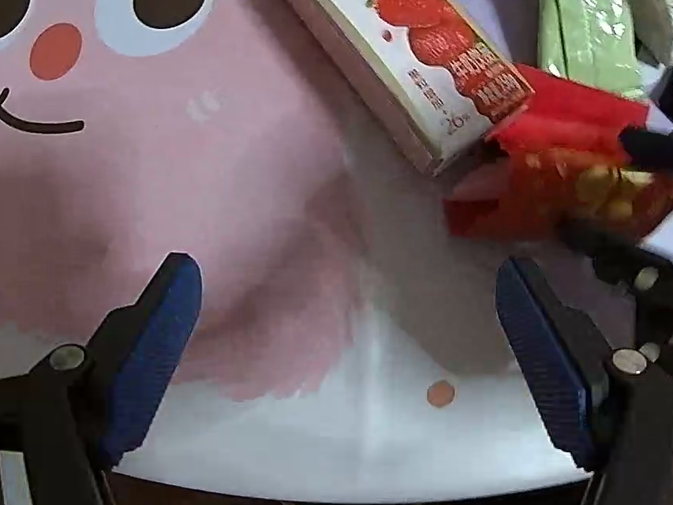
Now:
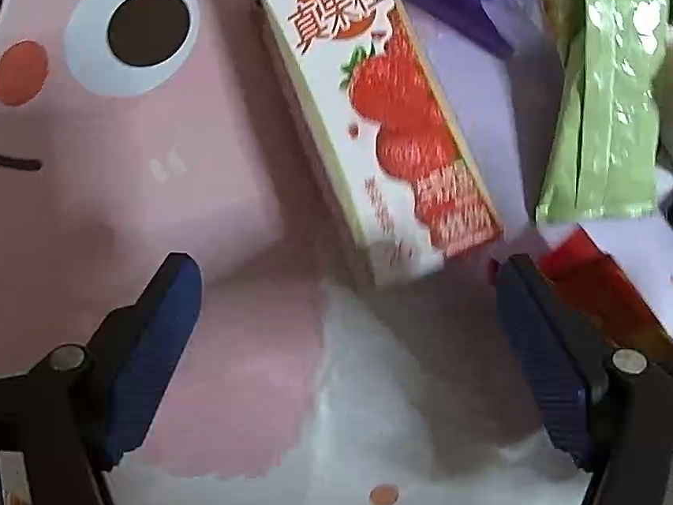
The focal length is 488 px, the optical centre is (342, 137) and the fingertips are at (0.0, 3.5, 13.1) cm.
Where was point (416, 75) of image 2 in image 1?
out of view
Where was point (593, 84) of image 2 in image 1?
out of view
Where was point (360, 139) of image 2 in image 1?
[394, 40]
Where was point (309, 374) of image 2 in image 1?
[359, 270]
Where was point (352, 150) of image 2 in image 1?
[389, 50]
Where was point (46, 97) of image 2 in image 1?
[83, 66]
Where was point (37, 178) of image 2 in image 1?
[80, 137]
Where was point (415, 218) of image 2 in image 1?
[457, 91]
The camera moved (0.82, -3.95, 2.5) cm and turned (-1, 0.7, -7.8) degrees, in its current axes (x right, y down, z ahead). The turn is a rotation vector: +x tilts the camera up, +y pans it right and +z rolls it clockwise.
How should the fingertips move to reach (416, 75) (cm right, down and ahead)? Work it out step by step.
In image 1: out of view, so can't triangulate
Depth by eye: about 17.0 cm
Right of the camera = (x - centre x) * depth / focal length = (416 - 342) * 17.0 / 488 = 2.6 cm
Down from the camera = (y - centre y) * depth / focal length = (75 - 137) * 17.0 / 488 = -2.2 cm
From the fingertips = (right, down, depth) - fingertips = (2.6, -2.2, 17.0) - (0.0, 3.5, 13.1) = (2.6, -5.7, 3.9) cm
Between the fingers? no
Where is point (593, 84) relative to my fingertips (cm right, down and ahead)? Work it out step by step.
In image 1: out of view, so can't triangulate
Depth by eye: about 18.4 cm
Right of the camera: about 10.5 cm
Down from the camera: about -2.2 cm
From the fingertips = (right, down, depth) - fingertips = (10.5, -2.2, 18.4) - (0.0, 3.5, 13.1) = (10.5, -5.7, 5.3) cm
Between the fingers? no
